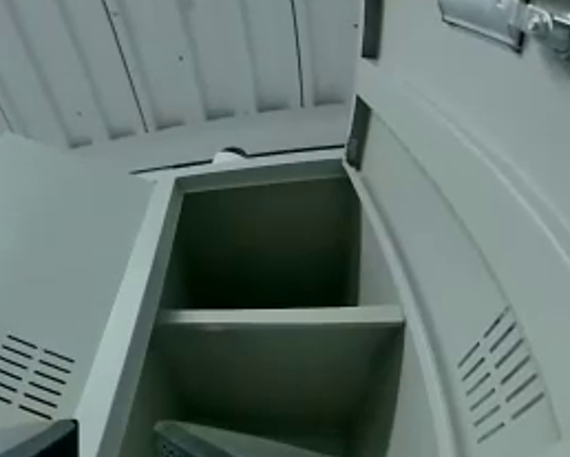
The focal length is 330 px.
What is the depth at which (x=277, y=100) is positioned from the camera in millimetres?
1546

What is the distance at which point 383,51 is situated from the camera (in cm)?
39.2

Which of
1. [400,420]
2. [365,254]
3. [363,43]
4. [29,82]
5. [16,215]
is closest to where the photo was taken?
[16,215]

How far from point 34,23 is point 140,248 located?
58.29 inches

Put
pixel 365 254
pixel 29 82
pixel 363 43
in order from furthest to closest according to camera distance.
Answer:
pixel 29 82 → pixel 365 254 → pixel 363 43

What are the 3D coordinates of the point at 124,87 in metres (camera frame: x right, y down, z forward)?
(-0.674, -0.678, 1.369)

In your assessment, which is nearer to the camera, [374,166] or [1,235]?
[1,235]

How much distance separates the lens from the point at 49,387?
0.682ft

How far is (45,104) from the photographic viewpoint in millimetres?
1321

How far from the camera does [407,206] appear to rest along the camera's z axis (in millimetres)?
352

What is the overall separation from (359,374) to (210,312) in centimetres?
20.8

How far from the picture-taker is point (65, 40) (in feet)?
3.844

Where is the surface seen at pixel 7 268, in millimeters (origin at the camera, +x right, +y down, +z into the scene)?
(-260, 36, 243)

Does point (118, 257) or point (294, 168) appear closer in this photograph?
point (118, 257)

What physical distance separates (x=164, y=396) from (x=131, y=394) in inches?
4.87

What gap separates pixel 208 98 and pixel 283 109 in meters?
0.343

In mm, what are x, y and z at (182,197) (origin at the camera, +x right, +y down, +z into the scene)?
(-146, -47, 482)

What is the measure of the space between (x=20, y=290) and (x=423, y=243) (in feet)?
1.228

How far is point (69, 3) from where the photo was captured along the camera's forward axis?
108.3cm

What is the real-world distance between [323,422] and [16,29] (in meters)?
1.823

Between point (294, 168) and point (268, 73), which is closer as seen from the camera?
point (294, 168)

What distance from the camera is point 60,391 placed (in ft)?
0.697

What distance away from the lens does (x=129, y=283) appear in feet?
1.040
